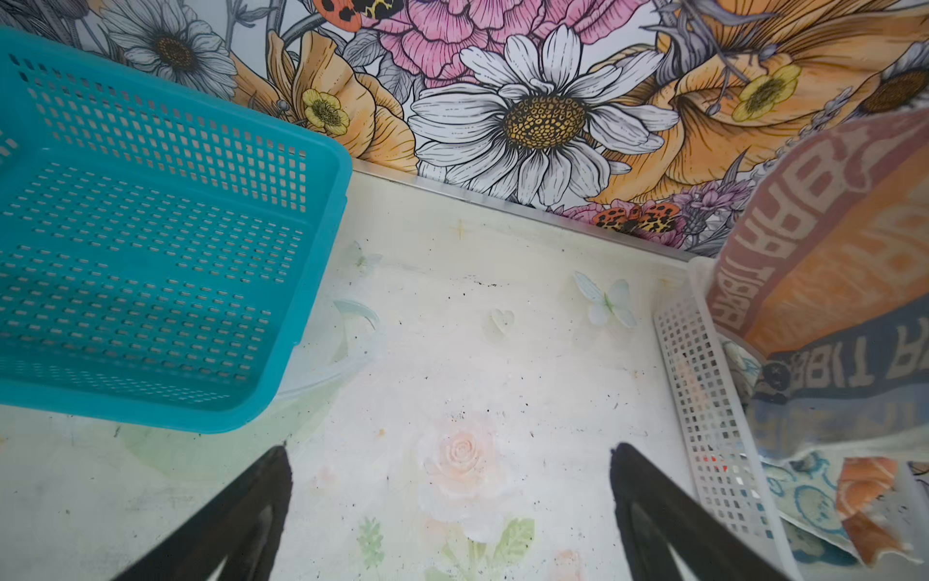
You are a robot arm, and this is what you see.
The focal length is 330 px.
- To be horizontally centred in the wrist-camera photo, does the white basket @ [730, 481] need to move right or left?
= left
- Locate the white basket @ [730, 481] first; is the teal basket @ [172, 202] on its left or right side in the image?
= left
- in the photo, does the white basket @ [730, 481] have to go down or up to get to the teal basket @ [172, 202]?
= up
